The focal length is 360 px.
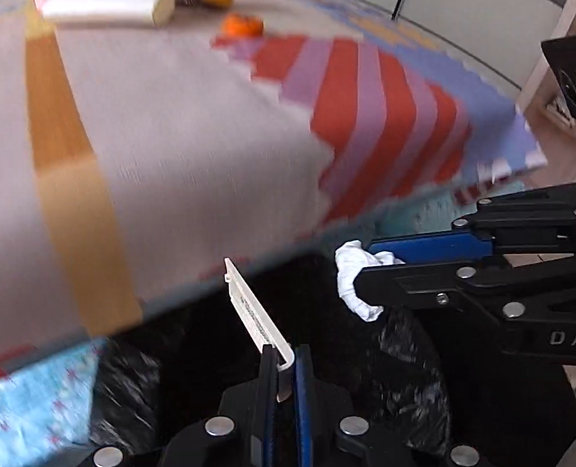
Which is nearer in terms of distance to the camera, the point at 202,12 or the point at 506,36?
the point at 202,12

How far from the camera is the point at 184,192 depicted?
128 millimetres

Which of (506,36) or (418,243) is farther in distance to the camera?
(506,36)

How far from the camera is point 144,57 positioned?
17.9 cm

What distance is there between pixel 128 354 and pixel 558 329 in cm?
20.6

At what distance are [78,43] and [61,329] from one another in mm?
187

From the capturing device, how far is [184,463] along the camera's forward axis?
0.059 m

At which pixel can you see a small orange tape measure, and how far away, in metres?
(241, 25), 0.224 metres

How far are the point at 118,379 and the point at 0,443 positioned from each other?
0.248m

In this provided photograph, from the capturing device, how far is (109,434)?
148mm

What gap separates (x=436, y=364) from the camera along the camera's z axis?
9.06 inches

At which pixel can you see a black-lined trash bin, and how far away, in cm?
(406,381), 24.4 cm

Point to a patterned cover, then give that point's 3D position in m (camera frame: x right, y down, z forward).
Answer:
(157, 121), at (-0.054, -0.048, 0.138)

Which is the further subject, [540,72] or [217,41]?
[540,72]

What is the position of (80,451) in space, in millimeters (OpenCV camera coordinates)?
(-202, 206, 253)

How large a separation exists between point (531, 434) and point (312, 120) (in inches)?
12.06

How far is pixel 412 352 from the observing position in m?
0.242

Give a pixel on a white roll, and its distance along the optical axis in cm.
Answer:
(110, 6), 18.9 cm

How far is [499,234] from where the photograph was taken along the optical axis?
16.3 centimetres

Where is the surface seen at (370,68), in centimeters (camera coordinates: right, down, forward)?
(6.2, -12.6, 24.5)

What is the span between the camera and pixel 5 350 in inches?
3.83
